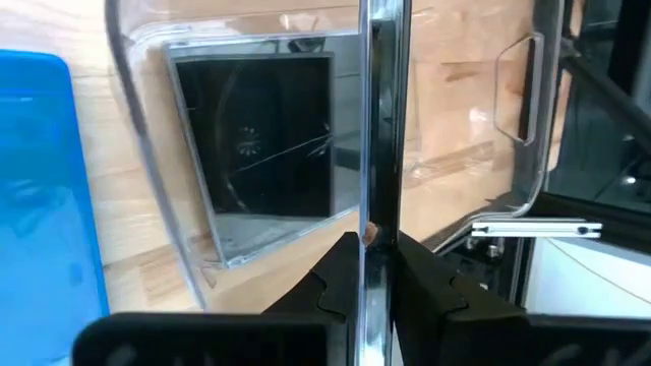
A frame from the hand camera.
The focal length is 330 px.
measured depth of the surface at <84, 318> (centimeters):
17
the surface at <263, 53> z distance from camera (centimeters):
20
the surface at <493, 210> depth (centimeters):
47
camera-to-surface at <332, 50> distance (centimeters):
23
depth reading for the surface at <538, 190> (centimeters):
48
